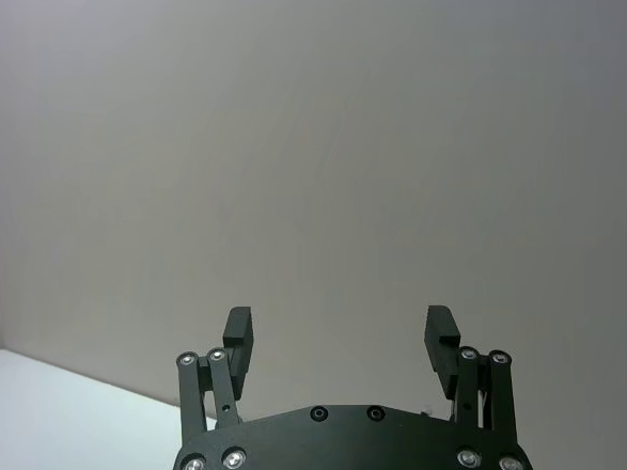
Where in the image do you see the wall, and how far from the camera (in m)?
(288, 134), 0.349 m

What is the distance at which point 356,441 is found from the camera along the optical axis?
111mm

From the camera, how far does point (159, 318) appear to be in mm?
492

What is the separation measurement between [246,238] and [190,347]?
0.531ft

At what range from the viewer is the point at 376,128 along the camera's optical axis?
306 mm

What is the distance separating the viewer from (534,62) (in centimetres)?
24.6

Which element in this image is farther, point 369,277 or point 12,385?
point 12,385

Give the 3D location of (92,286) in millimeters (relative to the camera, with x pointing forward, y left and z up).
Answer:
(561, 297, -70)

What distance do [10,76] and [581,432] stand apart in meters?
0.764

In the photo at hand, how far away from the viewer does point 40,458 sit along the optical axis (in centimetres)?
42.3

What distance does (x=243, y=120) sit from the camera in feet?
1.222

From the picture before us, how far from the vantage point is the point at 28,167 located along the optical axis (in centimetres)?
60.0

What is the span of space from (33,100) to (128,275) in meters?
0.282

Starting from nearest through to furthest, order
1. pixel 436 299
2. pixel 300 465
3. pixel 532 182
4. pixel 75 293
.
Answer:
pixel 300 465 → pixel 532 182 → pixel 436 299 → pixel 75 293

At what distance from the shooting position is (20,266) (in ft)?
2.198

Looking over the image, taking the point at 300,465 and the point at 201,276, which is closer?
the point at 300,465

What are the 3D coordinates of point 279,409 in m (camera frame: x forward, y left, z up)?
(0.413, 0.034, -0.172)

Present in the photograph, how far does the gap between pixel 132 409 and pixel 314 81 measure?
1.413ft
